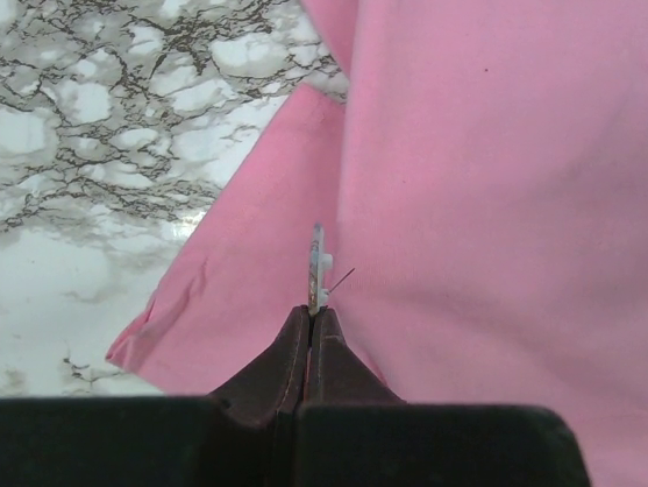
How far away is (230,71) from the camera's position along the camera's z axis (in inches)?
9.59

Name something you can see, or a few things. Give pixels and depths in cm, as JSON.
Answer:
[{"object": "shirt", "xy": [518, 186], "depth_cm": 22.1}]

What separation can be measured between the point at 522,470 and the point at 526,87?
22.4 cm

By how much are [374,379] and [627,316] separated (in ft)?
0.646

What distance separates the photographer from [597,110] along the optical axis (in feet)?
0.710

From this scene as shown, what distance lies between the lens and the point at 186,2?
0.801 ft

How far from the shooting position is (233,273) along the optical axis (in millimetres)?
249

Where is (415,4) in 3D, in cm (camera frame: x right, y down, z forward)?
(4.2, -11.0, 21.1)

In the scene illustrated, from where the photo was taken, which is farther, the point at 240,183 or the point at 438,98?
the point at 240,183

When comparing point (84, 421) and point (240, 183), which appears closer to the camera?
point (84, 421)

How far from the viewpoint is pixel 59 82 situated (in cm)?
25.3

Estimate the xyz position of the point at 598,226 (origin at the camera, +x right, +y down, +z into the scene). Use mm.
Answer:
(137, -8, 222)

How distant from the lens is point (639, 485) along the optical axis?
0.229m

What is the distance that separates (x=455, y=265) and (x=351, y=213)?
0.187 ft

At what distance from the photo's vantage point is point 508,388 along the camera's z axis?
9.07 inches

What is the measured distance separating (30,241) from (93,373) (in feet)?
0.271

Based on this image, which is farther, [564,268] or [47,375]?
[47,375]

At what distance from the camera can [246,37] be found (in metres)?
0.242
